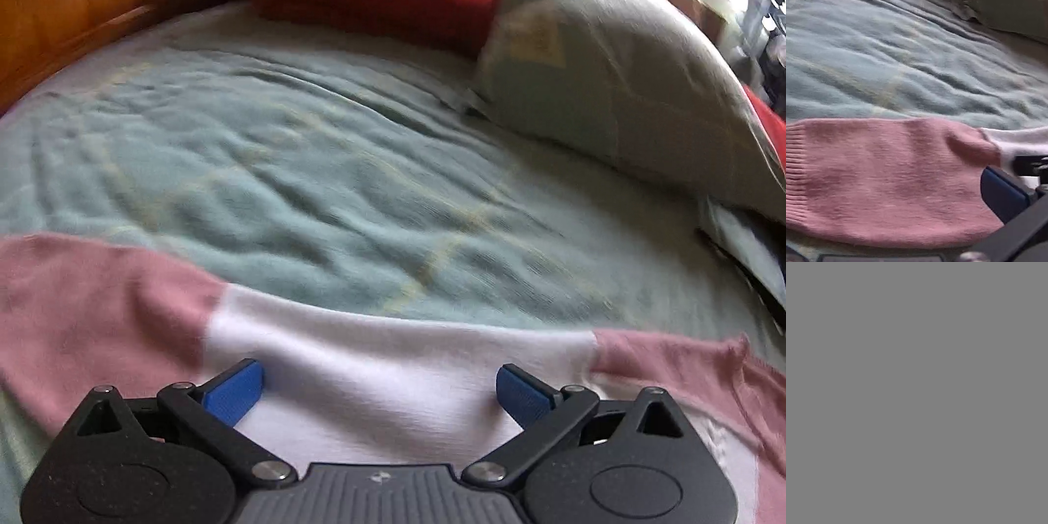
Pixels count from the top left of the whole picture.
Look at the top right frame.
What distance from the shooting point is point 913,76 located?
1.080ft

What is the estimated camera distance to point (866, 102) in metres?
0.276

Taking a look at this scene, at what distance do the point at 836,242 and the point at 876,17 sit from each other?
1.014ft

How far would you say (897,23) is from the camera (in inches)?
15.97

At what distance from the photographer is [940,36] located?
1.392 ft

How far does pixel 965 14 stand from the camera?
52.0 centimetres

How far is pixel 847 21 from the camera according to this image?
36.9 centimetres

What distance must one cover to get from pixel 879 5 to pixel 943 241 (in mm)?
345

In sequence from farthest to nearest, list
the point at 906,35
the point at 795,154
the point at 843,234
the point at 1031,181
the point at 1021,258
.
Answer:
the point at 906,35 > the point at 1031,181 > the point at 795,154 > the point at 843,234 > the point at 1021,258

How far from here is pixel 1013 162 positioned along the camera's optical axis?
0.277 meters

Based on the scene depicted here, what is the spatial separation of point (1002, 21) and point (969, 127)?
0.316m

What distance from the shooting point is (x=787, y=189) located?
0.616 feet

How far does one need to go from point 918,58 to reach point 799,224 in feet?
0.815

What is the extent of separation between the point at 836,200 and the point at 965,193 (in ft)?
0.318

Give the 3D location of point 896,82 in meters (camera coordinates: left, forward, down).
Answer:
(0.021, 0.313, -0.048)

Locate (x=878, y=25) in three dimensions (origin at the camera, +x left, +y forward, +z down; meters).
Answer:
(0.047, 0.386, -0.133)

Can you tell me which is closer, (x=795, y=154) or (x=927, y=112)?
(x=795, y=154)

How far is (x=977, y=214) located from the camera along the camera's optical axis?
8.94 inches

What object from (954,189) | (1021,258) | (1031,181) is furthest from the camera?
(1031,181)

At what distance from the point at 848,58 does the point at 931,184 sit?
0.522 feet

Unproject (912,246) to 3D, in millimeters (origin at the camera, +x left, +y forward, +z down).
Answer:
(1, 197, 75)

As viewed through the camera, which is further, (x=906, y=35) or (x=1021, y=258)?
(x=906, y=35)

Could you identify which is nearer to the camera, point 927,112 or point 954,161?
point 954,161
